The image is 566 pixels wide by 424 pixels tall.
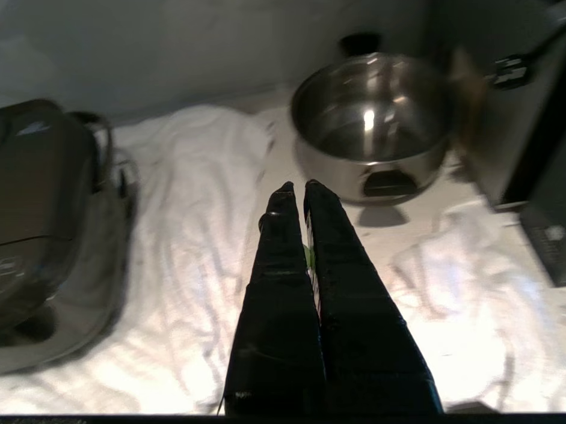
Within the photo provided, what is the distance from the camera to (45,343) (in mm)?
445

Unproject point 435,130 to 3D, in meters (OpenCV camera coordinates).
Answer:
(0.207, -0.111, 0.532)

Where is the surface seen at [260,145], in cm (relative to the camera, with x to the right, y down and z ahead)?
(-3.6, -10.6, 62.0)

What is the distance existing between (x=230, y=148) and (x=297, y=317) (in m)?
0.559

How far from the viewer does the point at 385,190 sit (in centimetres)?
48.1

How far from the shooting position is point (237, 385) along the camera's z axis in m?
0.067

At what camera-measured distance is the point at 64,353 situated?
483 mm

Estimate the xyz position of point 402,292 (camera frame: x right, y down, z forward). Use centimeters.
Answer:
(13.9, 9.3, 45.2)

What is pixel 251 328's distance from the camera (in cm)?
7.7

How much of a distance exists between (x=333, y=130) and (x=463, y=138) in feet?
0.586

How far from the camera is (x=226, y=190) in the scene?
58.0 cm

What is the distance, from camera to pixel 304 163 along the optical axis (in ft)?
1.829

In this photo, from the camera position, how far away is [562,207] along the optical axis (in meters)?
0.397

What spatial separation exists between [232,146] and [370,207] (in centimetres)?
23.7

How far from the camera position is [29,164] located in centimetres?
42.8
